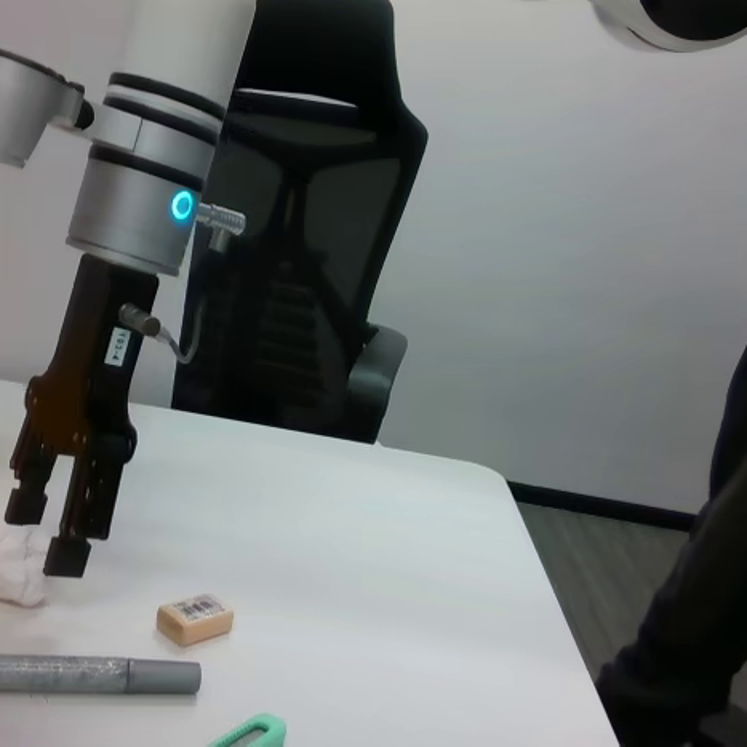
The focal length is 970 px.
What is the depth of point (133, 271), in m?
0.47
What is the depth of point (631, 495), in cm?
288.5
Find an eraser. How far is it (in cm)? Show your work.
Position in the image: (194, 619)
Edge pixels: (159, 629), (230, 610)
Apparent size = sqrt((230 - 159)**2 + (629 - 610)**2) = 73 px
True size ~ 3.6 cm
Depth = focal length * true size / apparent size = 970 * 3.6 / 73 = 47.8 cm
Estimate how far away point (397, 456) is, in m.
0.78
